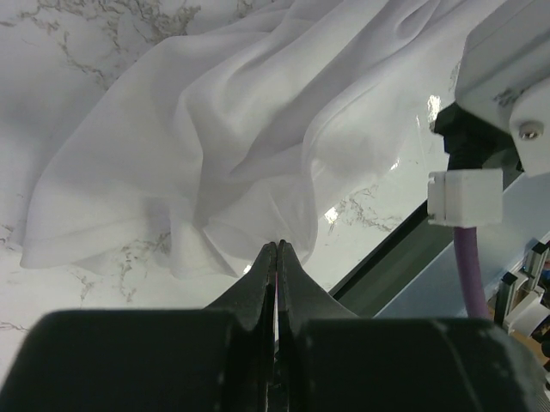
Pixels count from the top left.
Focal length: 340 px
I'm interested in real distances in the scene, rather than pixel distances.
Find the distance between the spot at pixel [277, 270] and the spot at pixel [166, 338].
0.081 meters

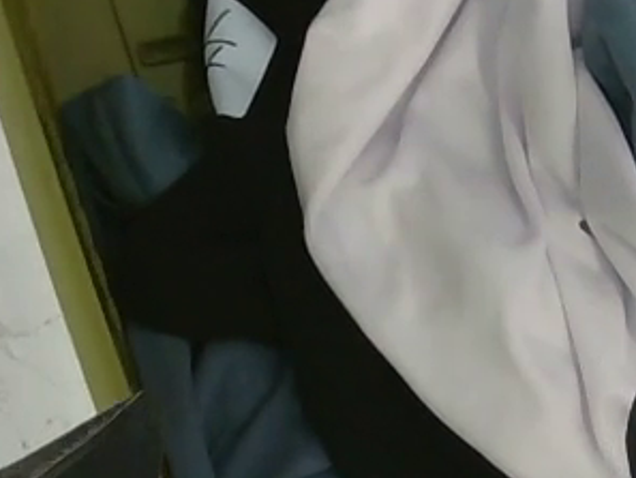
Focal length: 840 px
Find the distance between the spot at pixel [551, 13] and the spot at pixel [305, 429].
0.160 meters

